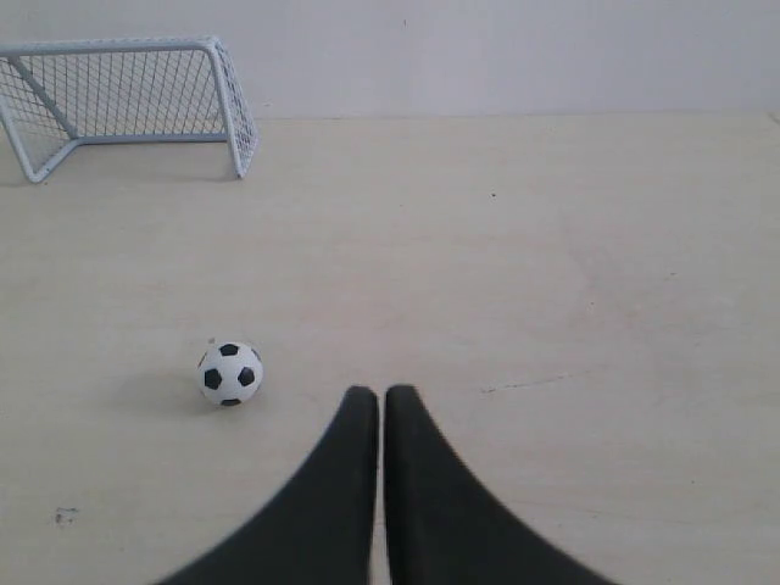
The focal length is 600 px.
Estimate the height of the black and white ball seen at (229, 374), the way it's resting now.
Approx. 1.3 in
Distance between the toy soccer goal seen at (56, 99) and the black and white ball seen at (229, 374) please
Approx. 18.0 in
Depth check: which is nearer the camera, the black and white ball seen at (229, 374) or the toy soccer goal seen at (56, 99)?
The black and white ball
